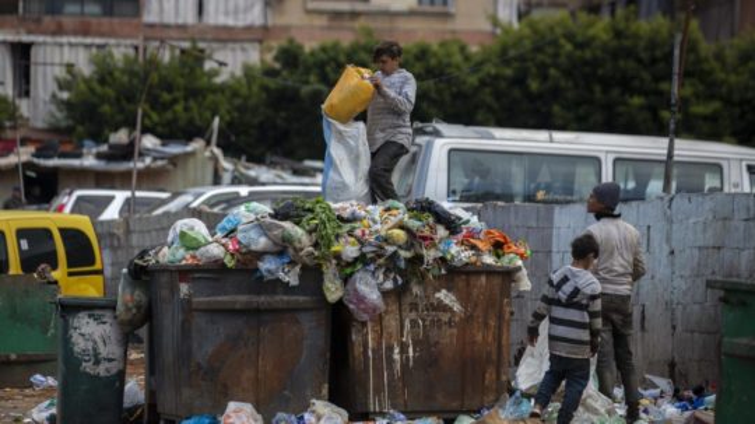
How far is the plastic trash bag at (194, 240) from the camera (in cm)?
1530.9
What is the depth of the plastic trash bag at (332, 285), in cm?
1517.4
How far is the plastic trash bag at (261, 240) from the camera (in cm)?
1506.6
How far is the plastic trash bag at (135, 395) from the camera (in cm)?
1747.0
